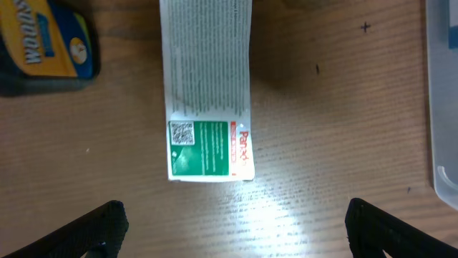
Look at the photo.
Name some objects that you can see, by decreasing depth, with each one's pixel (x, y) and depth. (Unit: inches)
- clear plastic container: [442, 54]; 5.8 in
- black and yellow bottle: [46, 46]; 4.2 in

